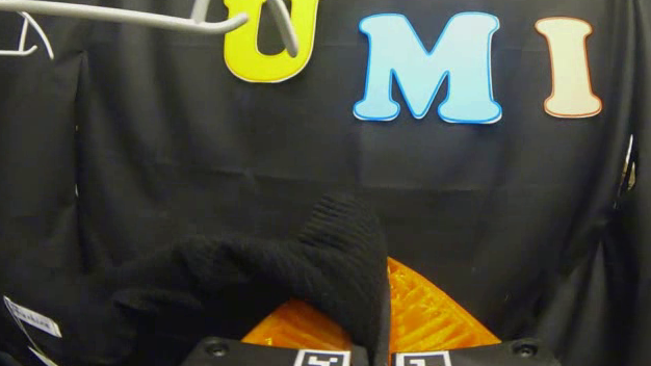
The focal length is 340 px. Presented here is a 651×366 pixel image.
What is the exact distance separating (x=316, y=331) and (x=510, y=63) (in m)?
0.795

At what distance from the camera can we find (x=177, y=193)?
899 millimetres

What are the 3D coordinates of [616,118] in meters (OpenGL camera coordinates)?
(0.709, 0.139, -0.574)

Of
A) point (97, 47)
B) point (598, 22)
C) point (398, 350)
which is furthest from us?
point (97, 47)

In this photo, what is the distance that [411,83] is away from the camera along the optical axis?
0.724 metres

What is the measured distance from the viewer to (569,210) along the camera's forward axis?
0.672 m

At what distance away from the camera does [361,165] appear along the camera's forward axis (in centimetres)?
78.0

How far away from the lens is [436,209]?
29.77 inches

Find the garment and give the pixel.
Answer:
(246, 286)

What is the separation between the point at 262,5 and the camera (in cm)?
76.2

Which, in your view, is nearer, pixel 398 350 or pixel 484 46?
pixel 398 350

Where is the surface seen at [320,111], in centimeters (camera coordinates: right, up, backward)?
(-1.3, 19.2, -78.1)

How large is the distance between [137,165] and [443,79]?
911 mm

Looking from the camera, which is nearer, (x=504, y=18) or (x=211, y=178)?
(x=504, y=18)

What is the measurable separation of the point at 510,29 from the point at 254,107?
2.245 feet

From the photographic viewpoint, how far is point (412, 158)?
0.751 metres

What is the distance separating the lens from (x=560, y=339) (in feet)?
2.199

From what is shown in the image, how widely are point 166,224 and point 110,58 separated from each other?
1.998 feet
